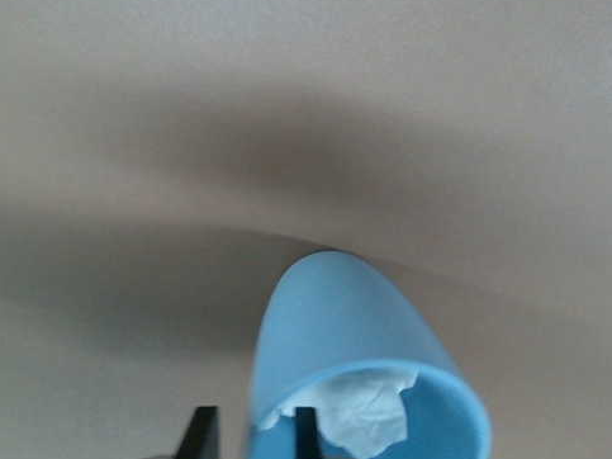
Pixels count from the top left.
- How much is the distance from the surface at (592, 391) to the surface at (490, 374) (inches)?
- About 2.6 inches, straight-line.
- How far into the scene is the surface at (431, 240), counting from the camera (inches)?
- Estimated at 9.7 inches.
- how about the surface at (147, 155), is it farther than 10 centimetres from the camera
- yes
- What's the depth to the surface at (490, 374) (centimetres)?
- Roughly 28.4 centimetres.
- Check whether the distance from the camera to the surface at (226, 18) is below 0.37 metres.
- yes
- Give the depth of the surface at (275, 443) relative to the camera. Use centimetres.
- Around 18.1 centimetres.
